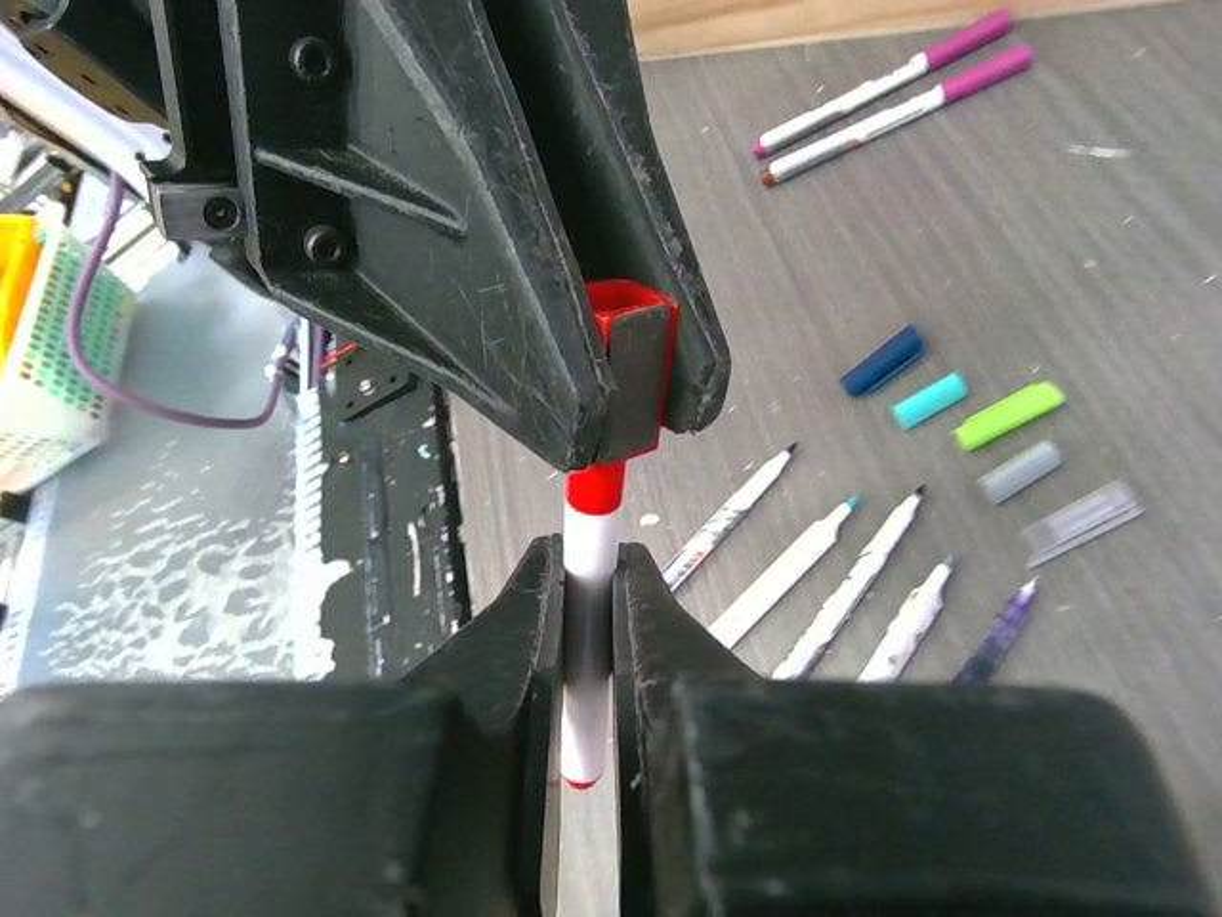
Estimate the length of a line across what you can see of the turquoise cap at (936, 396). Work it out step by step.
True span ≈ 3.3 cm
Opposite edges: (896, 420), (965, 380)
Apparent span = √((965 - 896)² + (420 - 380)²) = 80 px
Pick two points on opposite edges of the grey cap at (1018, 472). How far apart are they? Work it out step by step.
True span ≈ 3.2 cm
Opposite edges: (984, 494), (1057, 448)
Apparent span = √((1057 - 984)² + (494 - 448)²) = 86 px
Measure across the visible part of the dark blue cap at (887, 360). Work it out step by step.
True span ≈ 3.9 cm
Opposite edges: (848, 390), (920, 337)
Apparent span = √((920 - 848)² + (390 - 337)²) = 89 px
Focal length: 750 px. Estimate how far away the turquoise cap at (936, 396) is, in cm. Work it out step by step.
Distance from the camera = focal length · true span / apparent span = 750 · 3.3 / 80 = 30.9 cm
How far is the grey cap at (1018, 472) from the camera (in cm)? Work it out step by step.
Distance from the camera = focal length · true span / apparent span = 750 · 3.2 / 86 = 27.9 cm
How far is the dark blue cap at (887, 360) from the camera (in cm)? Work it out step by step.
Distance from the camera = focal length · true span / apparent span = 750 · 3.9 / 89 = 32.9 cm
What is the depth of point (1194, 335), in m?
0.294
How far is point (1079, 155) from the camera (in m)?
0.344
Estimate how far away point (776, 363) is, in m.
0.384
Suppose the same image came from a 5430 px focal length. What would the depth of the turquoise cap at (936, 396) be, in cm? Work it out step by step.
Distance from the camera = focal length · true span / apparent span = 5430 · 3.3 / 80 = 224.0 cm
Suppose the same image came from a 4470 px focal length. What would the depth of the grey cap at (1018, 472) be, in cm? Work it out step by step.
Distance from the camera = focal length · true span / apparent span = 4470 · 3.2 / 86 = 166.3 cm
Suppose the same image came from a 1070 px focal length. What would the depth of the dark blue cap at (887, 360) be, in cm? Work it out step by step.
Distance from the camera = focal length · true span / apparent span = 1070 · 3.9 / 89 = 46.9 cm
